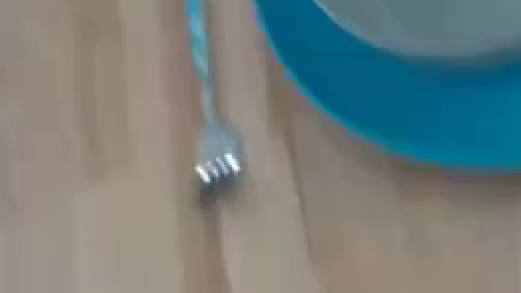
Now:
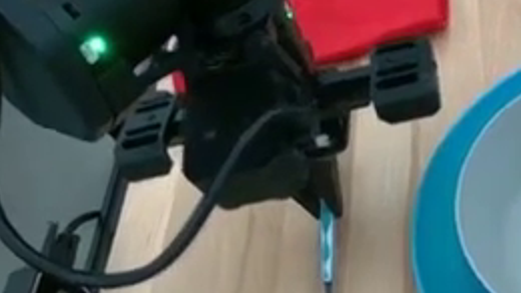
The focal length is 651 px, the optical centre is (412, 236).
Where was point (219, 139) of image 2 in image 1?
moved
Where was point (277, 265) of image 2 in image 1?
[122, 63]
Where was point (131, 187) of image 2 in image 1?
out of view
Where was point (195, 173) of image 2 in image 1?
moved
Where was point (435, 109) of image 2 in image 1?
out of view
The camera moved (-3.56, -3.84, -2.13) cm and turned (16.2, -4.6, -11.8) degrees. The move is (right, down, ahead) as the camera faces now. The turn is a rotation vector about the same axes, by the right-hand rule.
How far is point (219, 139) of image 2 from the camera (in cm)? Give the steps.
In image 1: it moved, so can't triangulate
Depth: about 29.0 cm
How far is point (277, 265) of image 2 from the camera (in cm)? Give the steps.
In image 1: (122, 63)
Lens distortion: small
Corrected for the turn = (122, 63) rotated by (-16.2, 4.6, 11.8) degrees = (213, 206)
Parallax in x = 213 - 277 = -64 px
Pixels from centre = 213 - 412 = -199 px
Depth = (focal length * move right - pixels from centre * move ahead) / parallax = (651 * (-3.56) - (-199) * (-2.13)) / (-64) = (-2317.56 - 423.87) / (-64) = -2741.43 / (-64) = 42.8 cm
